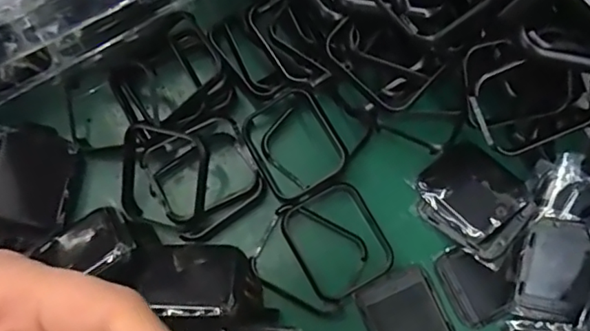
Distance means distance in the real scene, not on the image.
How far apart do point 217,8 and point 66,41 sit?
0.226 ft

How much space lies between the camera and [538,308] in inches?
8.55

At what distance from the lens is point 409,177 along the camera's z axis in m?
0.241

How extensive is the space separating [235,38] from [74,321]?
0.150 meters

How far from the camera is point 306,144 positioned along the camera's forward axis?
253mm

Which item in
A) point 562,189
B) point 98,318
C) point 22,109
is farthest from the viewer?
point 22,109

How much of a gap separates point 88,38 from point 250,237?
111mm

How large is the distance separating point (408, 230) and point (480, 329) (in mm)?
50

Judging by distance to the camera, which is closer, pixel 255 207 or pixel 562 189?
pixel 562 189

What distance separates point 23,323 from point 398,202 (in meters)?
0.151

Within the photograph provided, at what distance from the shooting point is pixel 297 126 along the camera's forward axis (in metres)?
0.252

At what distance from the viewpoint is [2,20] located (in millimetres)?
198

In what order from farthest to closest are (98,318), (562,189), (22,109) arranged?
(22,109)
(562,189)
(98,318)

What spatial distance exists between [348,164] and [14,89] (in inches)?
5.82

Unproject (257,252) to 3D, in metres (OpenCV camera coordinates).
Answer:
(-0.016, 0.037, 0.234)

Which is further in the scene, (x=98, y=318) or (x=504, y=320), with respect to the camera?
(x=504, y=320)

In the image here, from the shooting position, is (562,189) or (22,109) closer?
(562,189)

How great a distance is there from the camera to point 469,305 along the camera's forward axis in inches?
8.91

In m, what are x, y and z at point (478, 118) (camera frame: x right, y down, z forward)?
(0.073, -0.019, 0.215)

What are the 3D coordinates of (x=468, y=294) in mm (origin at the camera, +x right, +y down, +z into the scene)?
(73, 54, 228)

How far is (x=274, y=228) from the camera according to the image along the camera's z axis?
0.236m

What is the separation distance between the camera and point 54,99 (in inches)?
9.62

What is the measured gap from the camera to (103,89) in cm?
25.2
